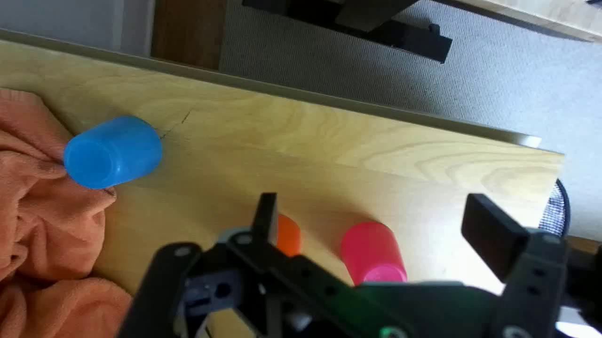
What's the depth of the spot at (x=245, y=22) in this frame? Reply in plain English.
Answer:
Approximately 1108 millimetres.
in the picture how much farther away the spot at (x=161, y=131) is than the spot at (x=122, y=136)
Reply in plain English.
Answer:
The spot at (x=161, y=131) is 57 millimetres farther back.
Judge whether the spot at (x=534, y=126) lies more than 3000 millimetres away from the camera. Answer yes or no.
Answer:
No.
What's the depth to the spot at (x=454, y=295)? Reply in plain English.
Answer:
I'd say 92 millimetres.
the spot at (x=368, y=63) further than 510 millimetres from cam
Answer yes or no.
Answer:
Yes.
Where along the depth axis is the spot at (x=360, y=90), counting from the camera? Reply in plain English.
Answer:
It's roughly 1157 millimetres from the lens.
